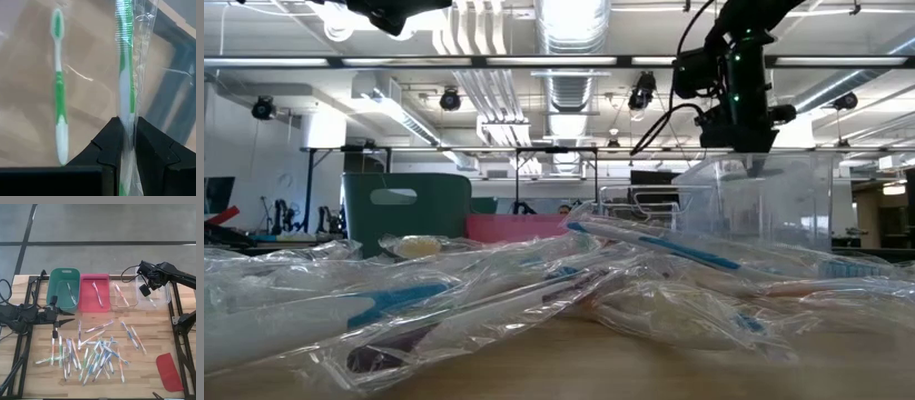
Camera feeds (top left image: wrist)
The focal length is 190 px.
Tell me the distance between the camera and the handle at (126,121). about 10.1 cm
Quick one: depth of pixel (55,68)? about 22.8 cm
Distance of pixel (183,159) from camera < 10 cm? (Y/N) Y
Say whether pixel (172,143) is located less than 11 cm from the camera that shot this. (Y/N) Y
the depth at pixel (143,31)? about 25.7 cm
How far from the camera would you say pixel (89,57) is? about 24.0 cm
